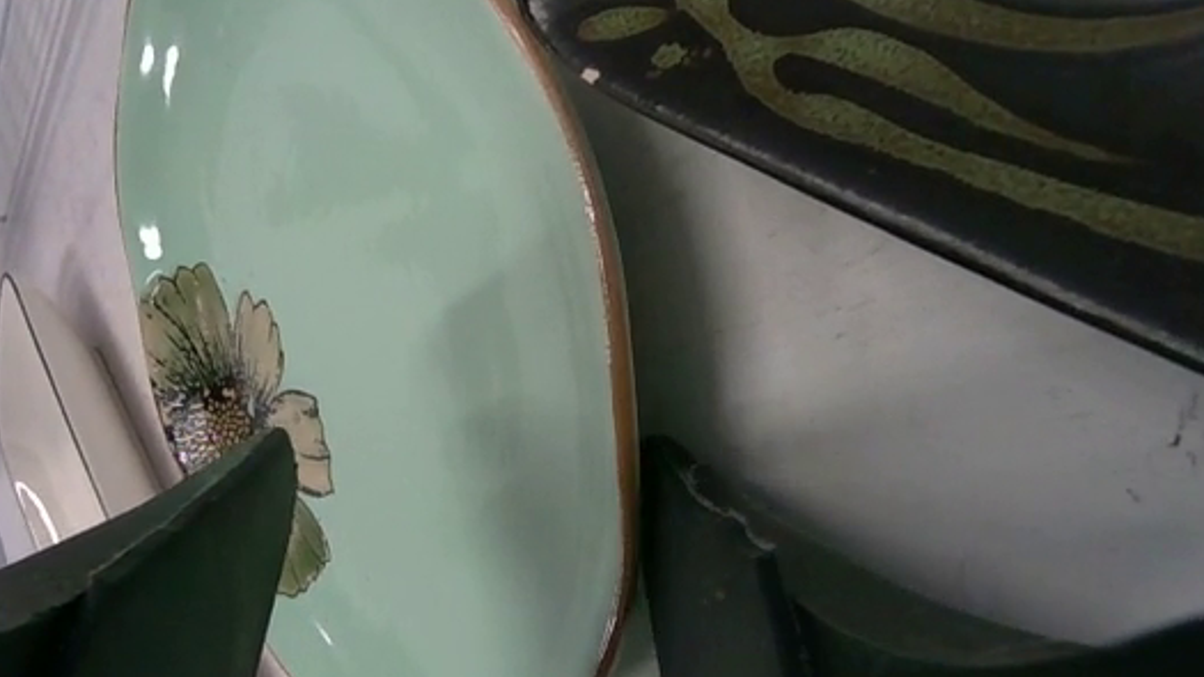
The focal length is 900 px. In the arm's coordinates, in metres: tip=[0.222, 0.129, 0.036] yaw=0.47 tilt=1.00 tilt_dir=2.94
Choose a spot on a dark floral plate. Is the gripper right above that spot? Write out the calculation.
Dark floral plate: at (916, 21)
Spot straight below the gripper: (528, 434)
Error right in the image ≈ 0.063 m
Error up in the image ≈ 0.067 m
Image right, in the arm's axes = (cos(yaw), sin(yaw)) = (cos(0.47), sin(0.47)) = (0.892, 0.453)
Image up, in the arm's axes = (-sin(yaw), cos(yaw)) = (-0.453, 0.892)
Move = error right × image right + error up × image up = 0.063 × (0.892, 0.453) + 0.067 × (-0.453, 0.892) = (0.026, 0.088) m
Target = tip + move = (0.222, 0.129) + (0.026, 0.088) = (0.248, 0.217) m
Distance to move = √(0.026² + 0.088²) = 0.092 m
Lined up (within 0.02 m)? 0.092 ≥ 0.02, so no
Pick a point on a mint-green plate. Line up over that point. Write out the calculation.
Mint-green plate: at (365, 320)
Spot straight below the gripper: (528, 434)
Error right in the image ≈ -0.056 m
Error up in the image ≈ 0.007 m
Image right, in the arm's axes = (cos(yaw), sin(yaw)) = (cos(0.47), sin(0.47)) = (0.892, 0.453)
Image up, in the arm's axes = (-sin(yaw), cos(yaw)) = (-0.453, 0.892)
Move = error right × image right + error up × image up = -0.056 × (0.892, 0.453) + 0.007 × (-0.453, 0.892) = (-0.053, -0.019) m
Target = tip + move = (0.222, 0.129) + (-0.053, -0.019) = (0.169, 0.110) m
Distance to move = √((-0.053)² + (-0.019)²) = 0.056 m
Already lined up (within 0.02 m)? 0.056 ≥ 0.02, so no
